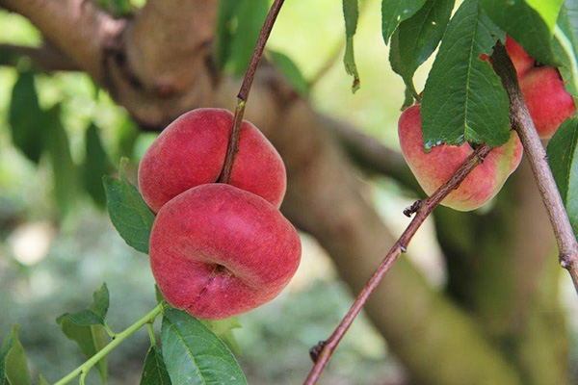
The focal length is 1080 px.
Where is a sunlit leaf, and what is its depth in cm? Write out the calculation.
Pixel: (128, 211)
Edge pixels: (120, 162), (145, 253)
Size in pixels = sqrt((145 - 120)^2 + (253 - 162)^2) = 94 px
Physical size ≈ 4.5 cm
Distance = focal length * physical size / size in pixels = 1080 * 4.5 / 94 = 51.7 cm
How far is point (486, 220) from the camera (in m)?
1.12
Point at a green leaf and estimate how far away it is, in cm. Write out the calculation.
Pixel: (61, 162)
Edge pixels: (51, 108), (68, 213)
Size in pixels = sqrt((68 - 51)^2 + (213 - 108)^2) = 106 px
Physical size ≈ 8.7 cm
Distance = focal length * physical size / size in pixels = 1080 * 8.7 / 106 = 88.6 cm
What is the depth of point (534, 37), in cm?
43.4
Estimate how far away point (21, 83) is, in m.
0.86
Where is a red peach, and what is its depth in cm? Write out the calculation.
Pixel: (222, 251)
Edge pixels: (150, 249), (299, 253)
Size in pixels = sqrt((299 - 150)^2 + (253 - 249)^2) = 149 px
Physical size ≈ 6.5 cm
Distance = focal length * physical size / size in pixels = 1080 * 6.5 / 149 = 47.1 cm
